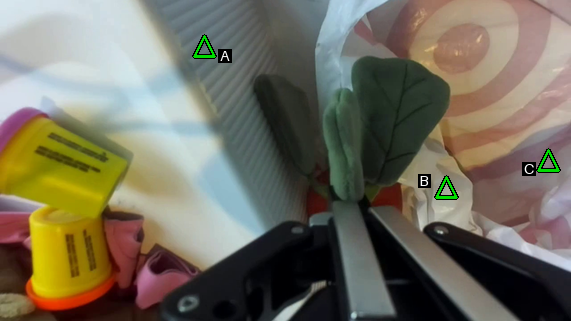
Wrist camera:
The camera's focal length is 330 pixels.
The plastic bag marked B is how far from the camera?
26.2 cm
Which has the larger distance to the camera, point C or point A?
point C
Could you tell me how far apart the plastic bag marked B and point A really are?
20.9 cm
